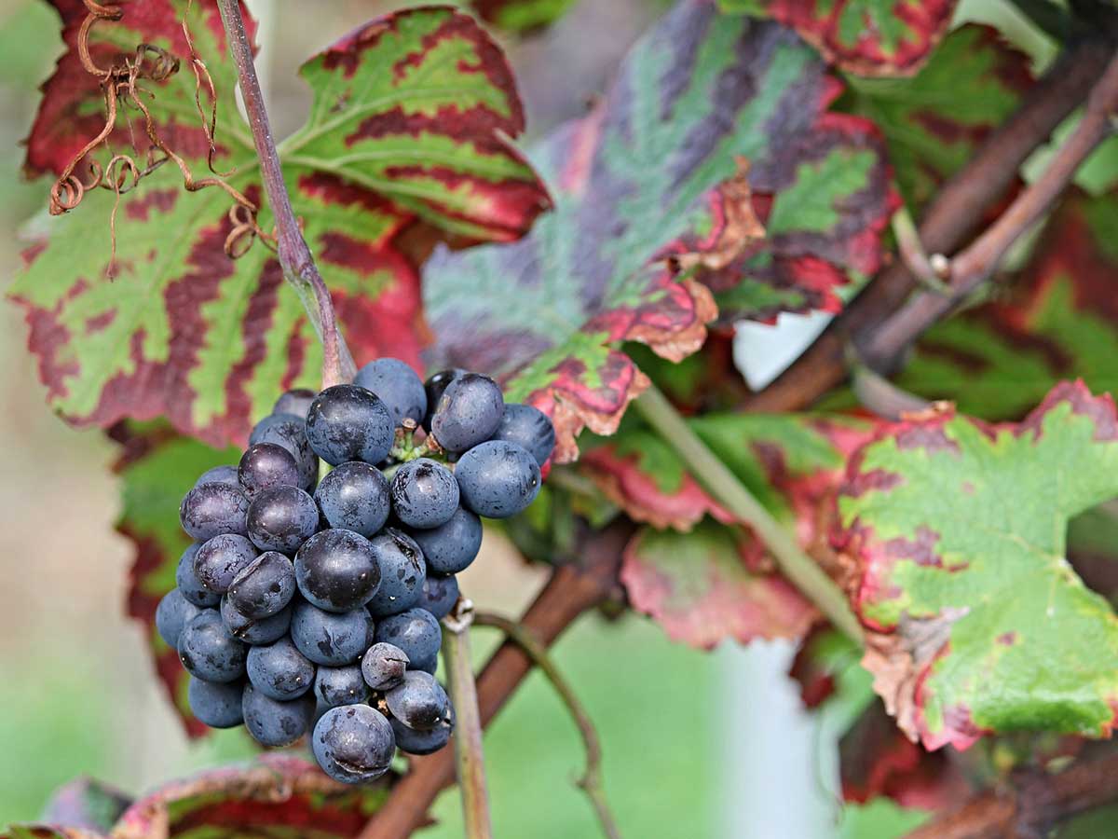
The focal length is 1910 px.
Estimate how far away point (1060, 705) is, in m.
0.377
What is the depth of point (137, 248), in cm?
40.4
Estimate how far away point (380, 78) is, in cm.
39.2
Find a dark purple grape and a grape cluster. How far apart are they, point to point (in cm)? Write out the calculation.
Dark purple grape: at (348, 425), depth ~ 30.8 cm
Grape cluster: at (347, 559), depth ~ 29.8 cm
Difference across the image ~ 2.1 cm
Depth difference = 30.8 - 29.8 = 1.0 cm
Total distance = sqrt(difference across the image**2 + depth difference**2) = sqrt(2.1**2 + 1.0**2) = 2.3 cm
